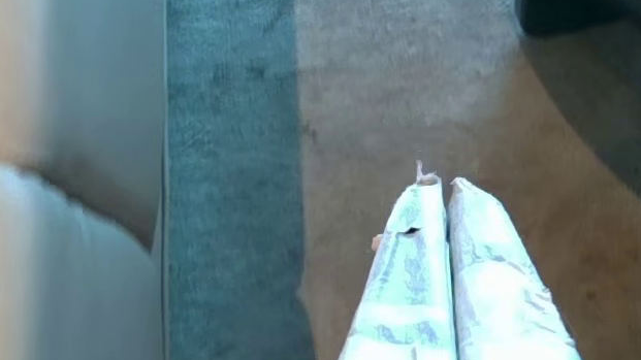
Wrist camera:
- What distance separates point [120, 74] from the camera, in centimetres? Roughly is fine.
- about 52 cm
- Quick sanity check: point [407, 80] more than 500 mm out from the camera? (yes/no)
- yes
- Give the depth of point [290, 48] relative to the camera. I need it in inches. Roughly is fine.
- about 34 in
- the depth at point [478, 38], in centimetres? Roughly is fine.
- about 85 cm
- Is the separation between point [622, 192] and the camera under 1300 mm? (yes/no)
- yes
